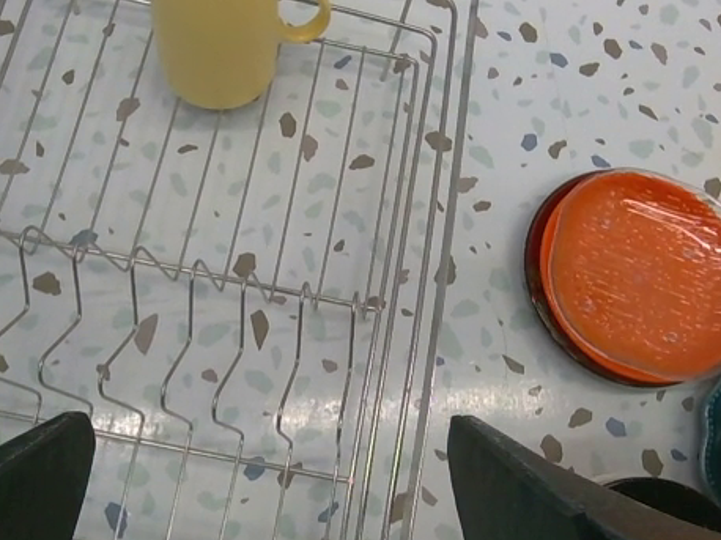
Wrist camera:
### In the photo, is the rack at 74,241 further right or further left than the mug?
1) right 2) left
2)

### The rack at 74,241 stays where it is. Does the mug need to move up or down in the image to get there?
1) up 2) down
2)

